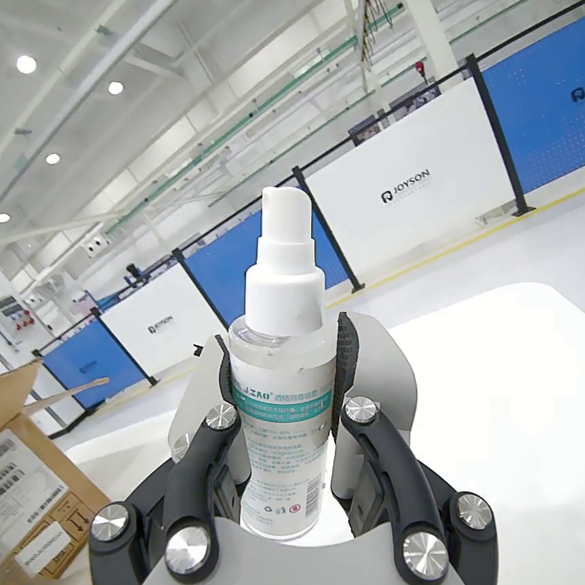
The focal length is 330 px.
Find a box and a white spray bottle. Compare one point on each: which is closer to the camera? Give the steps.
Box: at (1, 481), depth: about 31.0 cm
White spray bottle: at (284, 344), depth: about 10.0 cm
Comparison: 10.0 < 31.0
Closer to the camera: white spray bottle
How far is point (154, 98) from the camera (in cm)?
456.2
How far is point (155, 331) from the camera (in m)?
3.81
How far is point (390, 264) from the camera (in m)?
3.01
